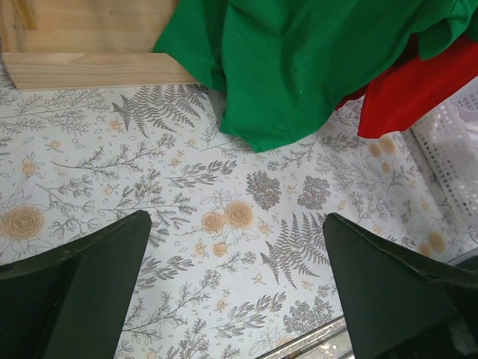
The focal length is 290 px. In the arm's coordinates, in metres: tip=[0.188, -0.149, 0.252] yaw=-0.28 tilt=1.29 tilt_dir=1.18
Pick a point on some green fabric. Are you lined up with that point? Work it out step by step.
Green fabric: pixel (286, 59)
Spot straight below the gripper: (168, 270)
Error right in the picture ≈ 0.141 m
Error up in the picture ≈ 0.315 m
Picture right, in the arm's axes = (cos(yaw), sin(yaw)) = (cos(-0.28), sin(-0.28)) = (0.961, -0.276)
Picture up, in the arm's axes = (-sin(yaw), cos(yaw)) = (0.276, 0.961)
Move = error right × picture right + error up × picture up = 0.141 × (0.961, -0.276) + 0.315 × (0.276, 0.961) = (0.222, 0.264) m
Target = tip + move = (0.188, -0.149) + (0.222, 0.264) = (0.410, 0.115) m
Length of the move = √(0.222² + 0.264²) = 0.345 m
Lined up (within 0.02 m)? 0.345 ≥ 0.02, so no
